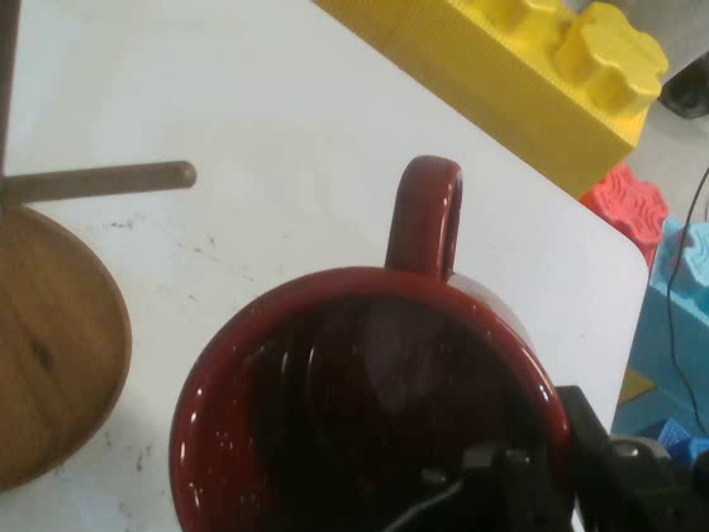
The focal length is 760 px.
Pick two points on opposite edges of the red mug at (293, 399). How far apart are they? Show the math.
Physical span ≈ 7.8 cm
Edge pixels: (170, 453), (494, 312)
Apparent span = √((494 − 170)² + (453 − 312)²) = 353 px
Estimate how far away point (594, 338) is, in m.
0.553
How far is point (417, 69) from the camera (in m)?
0.884
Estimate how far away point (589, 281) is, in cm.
57.9
